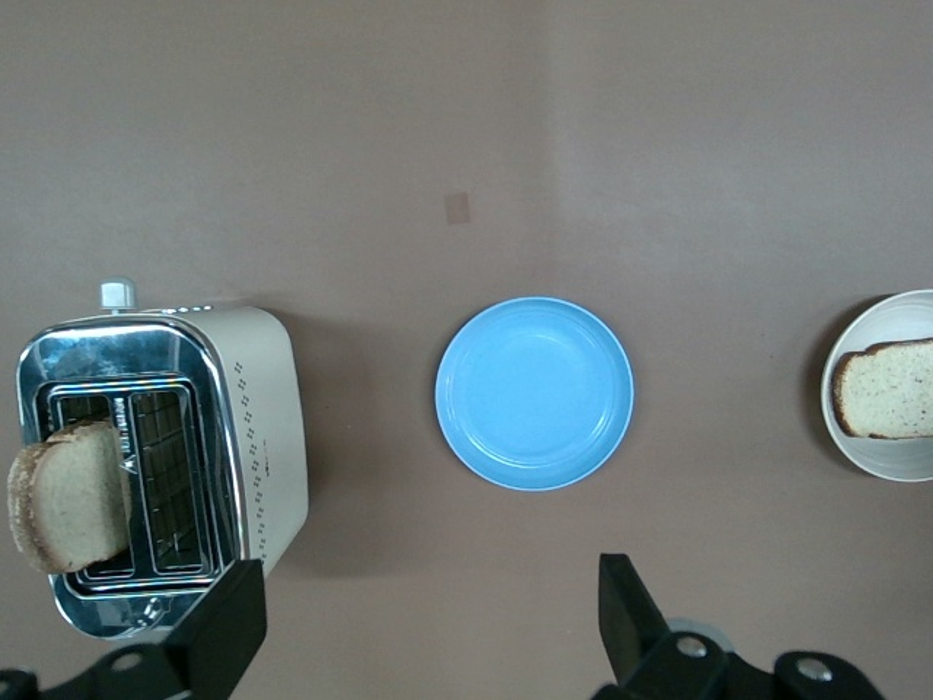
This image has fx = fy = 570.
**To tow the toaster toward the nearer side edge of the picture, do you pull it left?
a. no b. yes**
b. yes

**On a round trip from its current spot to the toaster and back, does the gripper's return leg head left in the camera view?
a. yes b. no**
b. no

